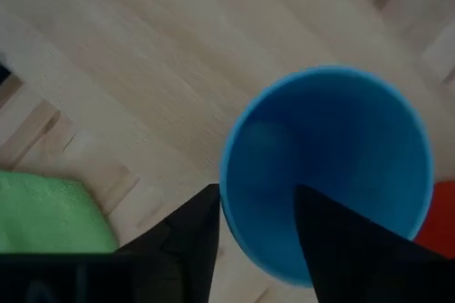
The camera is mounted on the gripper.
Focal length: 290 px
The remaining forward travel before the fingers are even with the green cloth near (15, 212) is 17.5 cm.
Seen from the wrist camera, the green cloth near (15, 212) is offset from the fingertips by 25.0 cm left.
